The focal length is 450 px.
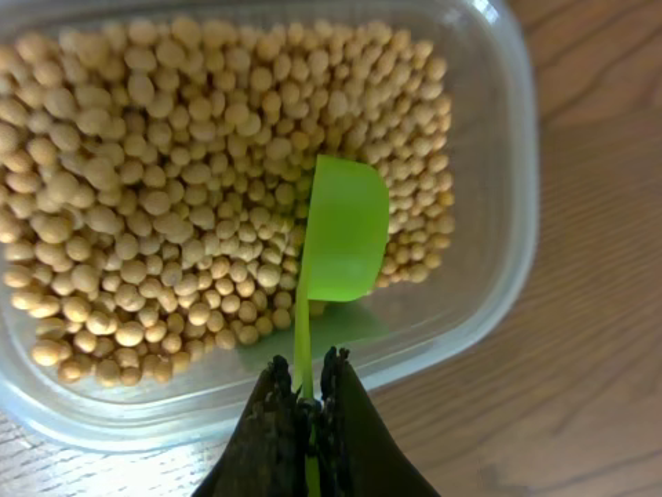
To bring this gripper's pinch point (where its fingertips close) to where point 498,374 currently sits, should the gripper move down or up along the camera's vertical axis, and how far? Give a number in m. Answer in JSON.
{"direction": "down", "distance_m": 0.035}

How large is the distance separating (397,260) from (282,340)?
1.99 inches

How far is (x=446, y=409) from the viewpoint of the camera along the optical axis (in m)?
0.243

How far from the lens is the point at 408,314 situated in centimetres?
15.3

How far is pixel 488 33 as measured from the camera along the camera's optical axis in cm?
13.2

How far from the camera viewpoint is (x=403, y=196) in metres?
0.158

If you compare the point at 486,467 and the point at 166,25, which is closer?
the point at 166,25

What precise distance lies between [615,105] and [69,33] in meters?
0.264

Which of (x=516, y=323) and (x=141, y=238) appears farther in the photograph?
(x=516, y=323)

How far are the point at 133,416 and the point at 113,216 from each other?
0.173ft

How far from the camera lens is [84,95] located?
101 mm

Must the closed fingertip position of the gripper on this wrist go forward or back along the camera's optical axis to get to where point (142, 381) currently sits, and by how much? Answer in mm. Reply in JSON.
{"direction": "forward", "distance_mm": 27}

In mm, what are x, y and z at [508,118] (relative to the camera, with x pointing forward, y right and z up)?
(138, 53, 39)

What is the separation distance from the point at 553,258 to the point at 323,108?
174 mm

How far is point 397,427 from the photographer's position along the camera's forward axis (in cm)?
23.3

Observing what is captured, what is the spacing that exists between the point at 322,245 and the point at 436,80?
0.069m

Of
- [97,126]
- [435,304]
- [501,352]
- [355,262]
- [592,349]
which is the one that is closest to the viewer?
[97,126]

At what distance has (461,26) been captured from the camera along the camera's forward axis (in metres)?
0.133

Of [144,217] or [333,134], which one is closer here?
[144,217]

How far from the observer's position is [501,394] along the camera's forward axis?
10.05 inches

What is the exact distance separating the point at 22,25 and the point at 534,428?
29.9 cm

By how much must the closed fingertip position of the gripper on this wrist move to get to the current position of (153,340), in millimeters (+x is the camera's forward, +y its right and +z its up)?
(30, -43, 8)

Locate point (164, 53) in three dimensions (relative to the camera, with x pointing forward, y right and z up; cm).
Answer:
(10.9, -4.2, 4.9)

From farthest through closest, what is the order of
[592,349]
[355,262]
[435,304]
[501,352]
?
[592,349], [501,352], [435,304], [355,262]

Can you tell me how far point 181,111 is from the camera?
11.8 centimetres

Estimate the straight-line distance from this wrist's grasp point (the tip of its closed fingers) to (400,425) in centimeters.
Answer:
15.6

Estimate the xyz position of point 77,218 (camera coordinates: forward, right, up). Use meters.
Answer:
(0.109, -0.065, 0.008)
